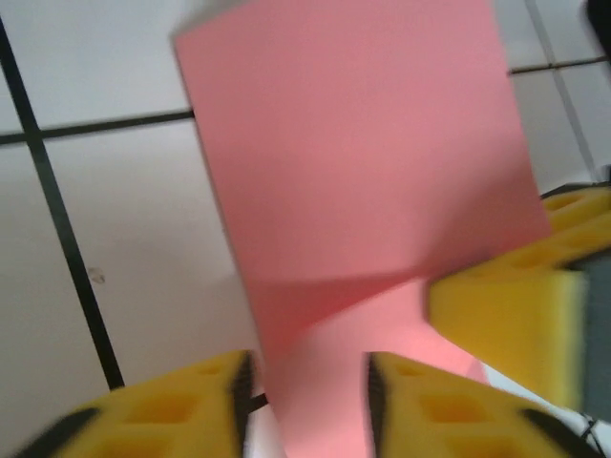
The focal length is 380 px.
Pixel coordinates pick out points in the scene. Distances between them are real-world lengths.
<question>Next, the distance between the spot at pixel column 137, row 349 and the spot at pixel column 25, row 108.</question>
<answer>Best guess: 7.8 cm.</answer>
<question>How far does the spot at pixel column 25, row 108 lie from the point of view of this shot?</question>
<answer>It's roughly 10.9 cm from the lens.</answer>
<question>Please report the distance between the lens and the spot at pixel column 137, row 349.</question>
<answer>That's 11.1 cm.</answer>
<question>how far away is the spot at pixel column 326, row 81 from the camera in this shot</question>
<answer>Roughly 12.1 cm from the viewpoint.</answer>
